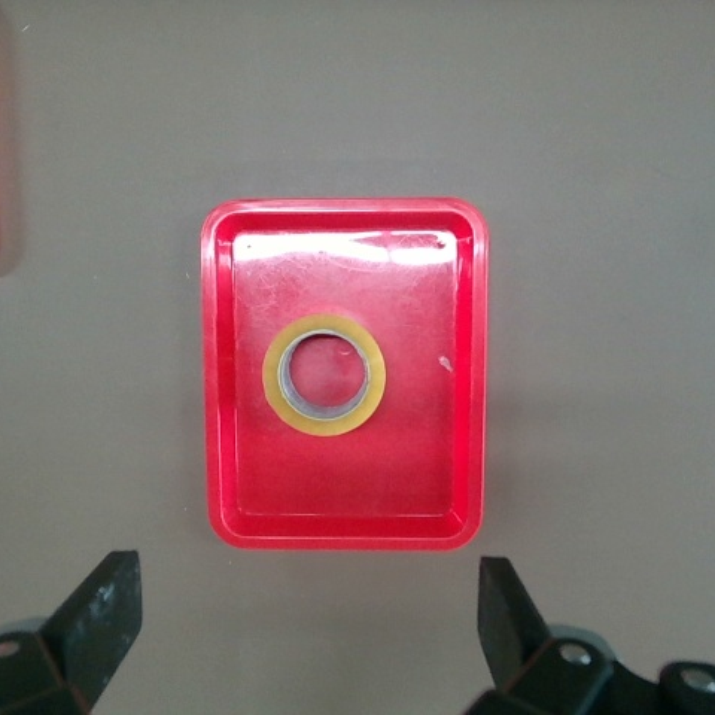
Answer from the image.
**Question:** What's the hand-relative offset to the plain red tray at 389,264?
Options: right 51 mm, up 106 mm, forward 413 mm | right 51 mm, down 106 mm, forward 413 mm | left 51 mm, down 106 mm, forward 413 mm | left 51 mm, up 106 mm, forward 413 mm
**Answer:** right 51 mm, up 106 mm, forward 413 mm

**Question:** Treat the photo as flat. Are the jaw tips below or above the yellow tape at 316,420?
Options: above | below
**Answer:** below

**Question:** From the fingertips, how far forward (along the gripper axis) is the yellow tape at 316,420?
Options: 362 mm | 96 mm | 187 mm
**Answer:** 362 mm

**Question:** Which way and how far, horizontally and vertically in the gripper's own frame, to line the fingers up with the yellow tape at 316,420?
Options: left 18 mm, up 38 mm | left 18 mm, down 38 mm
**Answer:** left 18 mm, down 38 mm

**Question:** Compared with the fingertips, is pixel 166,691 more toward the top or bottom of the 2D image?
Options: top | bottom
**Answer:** bottom

